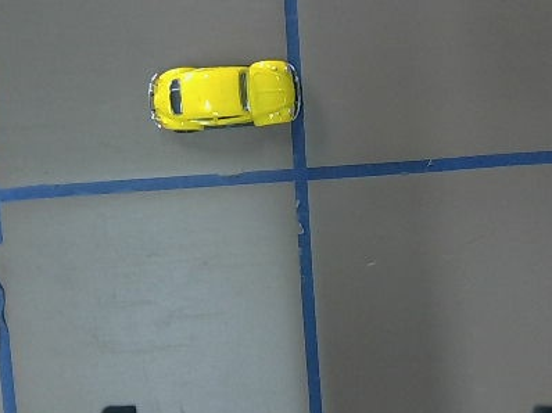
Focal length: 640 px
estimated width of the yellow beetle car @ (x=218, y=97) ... 5 centimeters
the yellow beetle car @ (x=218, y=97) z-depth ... 46 centimeters
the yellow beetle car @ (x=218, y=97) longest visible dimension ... 11 centimeters
